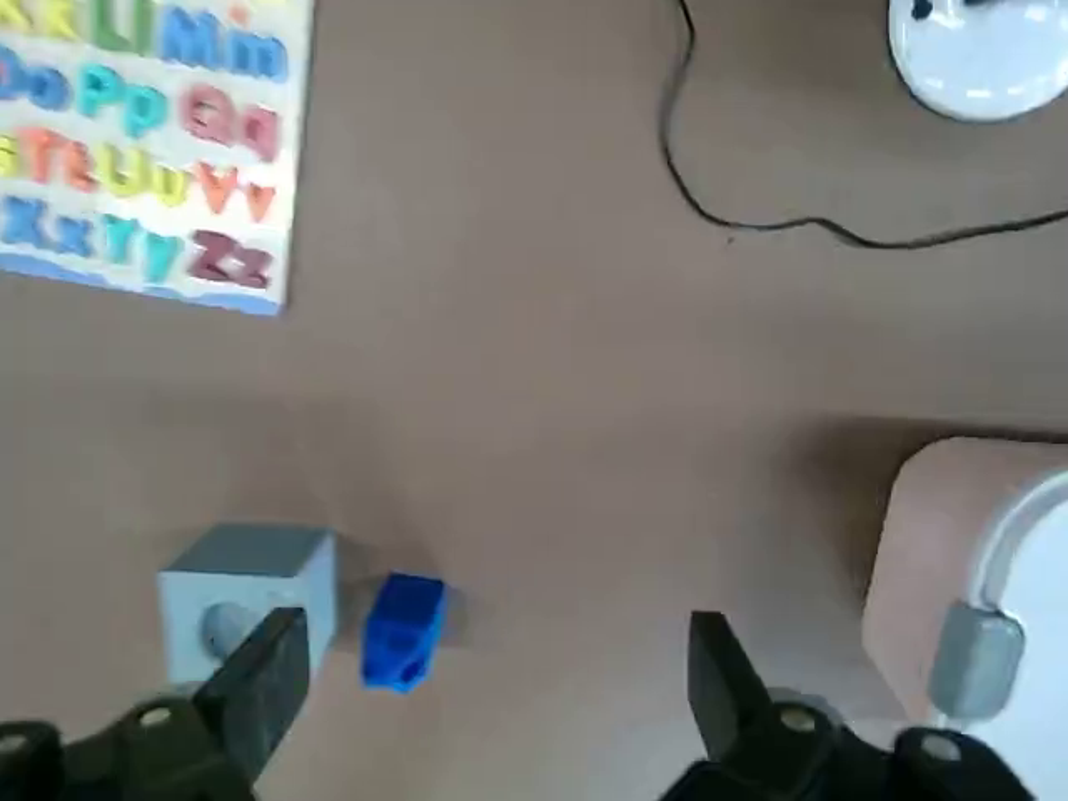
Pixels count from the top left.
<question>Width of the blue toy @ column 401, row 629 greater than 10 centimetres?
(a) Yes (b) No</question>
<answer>b</answer>
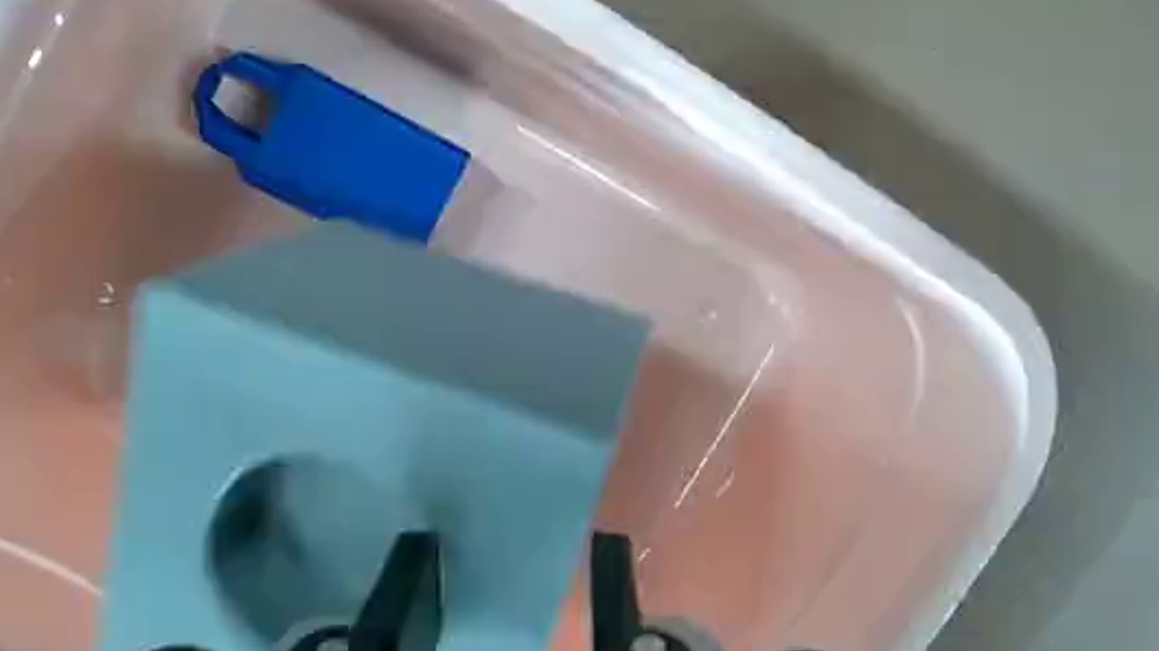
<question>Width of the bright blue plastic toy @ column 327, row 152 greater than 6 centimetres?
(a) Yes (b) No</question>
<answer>b</answer>
